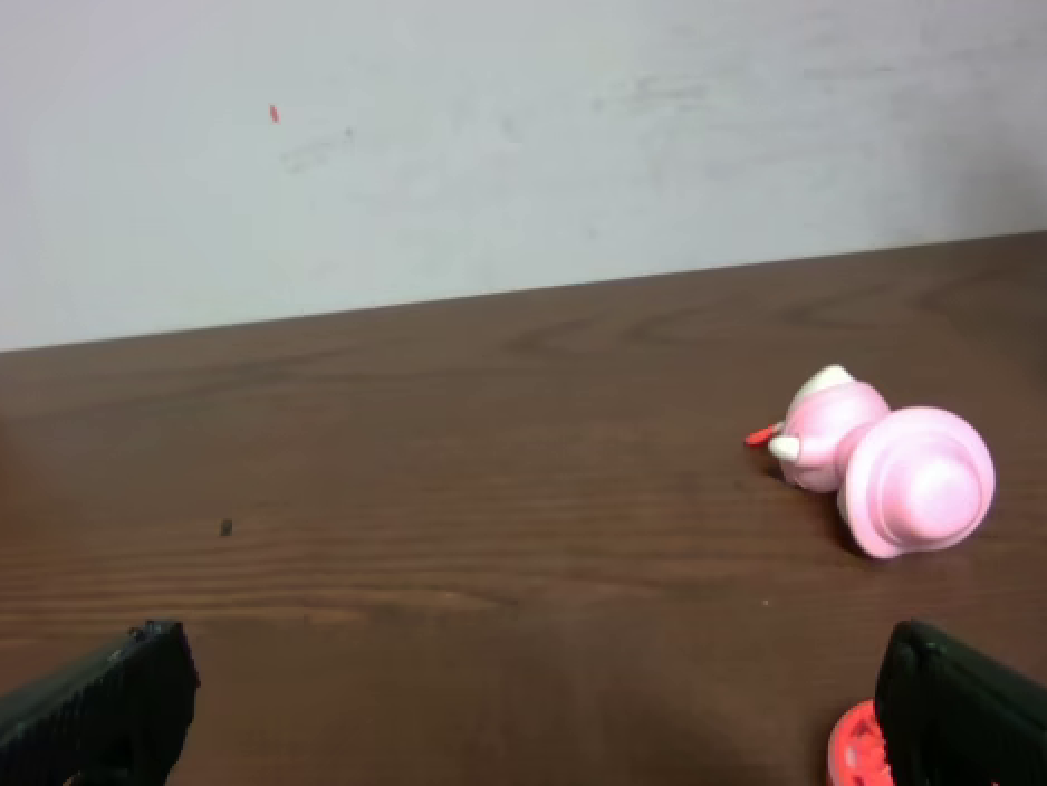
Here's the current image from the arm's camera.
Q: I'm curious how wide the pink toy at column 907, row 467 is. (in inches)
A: Around 2.1 in
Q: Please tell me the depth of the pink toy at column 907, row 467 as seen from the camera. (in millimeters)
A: Around 293 mm
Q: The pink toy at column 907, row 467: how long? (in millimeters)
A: Around 96 mm
